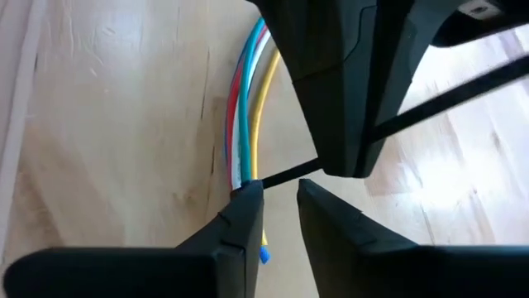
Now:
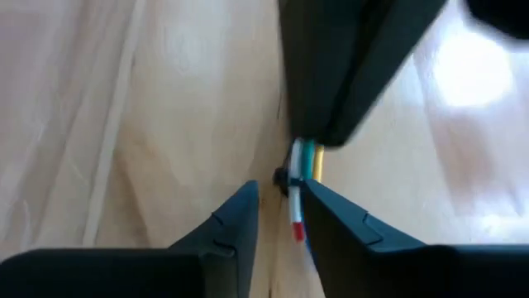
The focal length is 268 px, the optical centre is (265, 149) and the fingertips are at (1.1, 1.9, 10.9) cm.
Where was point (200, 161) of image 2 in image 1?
[122, 166]
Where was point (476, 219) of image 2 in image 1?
[388, 197]
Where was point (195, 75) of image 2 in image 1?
[112, 74]
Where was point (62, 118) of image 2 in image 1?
out of view
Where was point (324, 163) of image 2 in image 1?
[258, 159]
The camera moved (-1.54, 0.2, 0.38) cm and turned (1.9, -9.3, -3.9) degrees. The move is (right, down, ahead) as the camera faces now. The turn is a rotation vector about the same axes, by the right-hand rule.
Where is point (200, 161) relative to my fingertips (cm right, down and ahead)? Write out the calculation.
Same point in image 1: (122, 166)
Lens distortion: small
Without the rotation = (122, 166) rotated by (-1.9, 9.3, 3.9) degrees = (173, 166)
Shift in x = 173 - 200 = -27 px
Pixels from centre = 173 - 265 = -92 px
Depth = (focal length * move right - pixels from centre * move ahead) / shift = (268 * (-1.54) - (-92) * 0.38) / (-27) = (-412.72 - (-34.96)) / (-27) = -377.76 / (-27) = 14.0 cm
Right of the camera = (x - centre x) * depth / focal length = (200 - 265) * 14.0 / 268 = -3.4 cm
Down from the camera = (y - centre y) * depth / focal length = (161 - 149) * 14.0 / 268 = 0.6 cm
From the fingertips = (right, down, depth) - fingertips = (-3.4, 0.6, 14.0) - (1.1, 1.9, 10.9) = (-4.5, -1.3, 3.1) cm
Would closing now pinch that exact spot? no
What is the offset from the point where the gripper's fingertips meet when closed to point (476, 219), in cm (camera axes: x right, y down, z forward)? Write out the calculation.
Same point in image 1: (388, 197)
Lens distortion: small
Without the rotation = (388, 197) rotated by (-1.9, 9.3, 3.9) degrees = (442, 222)
Shift in x = 442 - 476 = -34 px
Pixels from centre = 442 - 265 = 177 px
Depth = (focal length * move right - pixels from centre * move ahead) / shift = (268 * (-1.54) - 177 * 0.38) / (-34) = (-412.72 - 67.26) / (-34) = -479.98 / (-34) = 14.1 cm
Right of the camera ~ 11.3 cm
Down from the camera ~ 3.7 cm
From the fingertips = (right, down, depth) - fingertips = (11.3, 3.7, 14.1) - (1.1, 1.9, 10.9) = (10.2, 1.8, 3.2) cm
Would closing now pinch that exact spot? no
